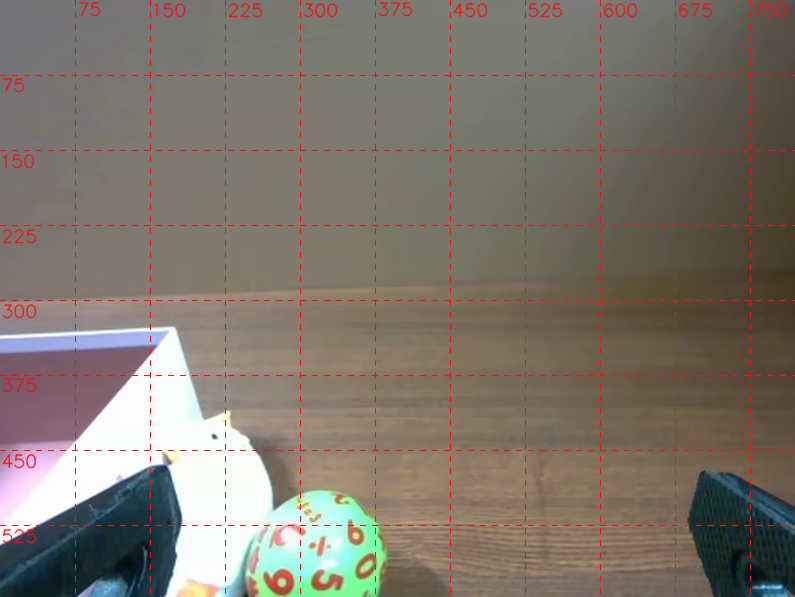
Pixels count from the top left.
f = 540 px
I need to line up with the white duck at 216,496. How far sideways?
119 millimetres to the left.

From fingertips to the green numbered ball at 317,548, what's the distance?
171 millimetres.

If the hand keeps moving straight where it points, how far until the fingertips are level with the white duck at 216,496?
132 millimetres.

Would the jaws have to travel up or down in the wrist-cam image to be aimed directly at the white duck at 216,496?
Down.

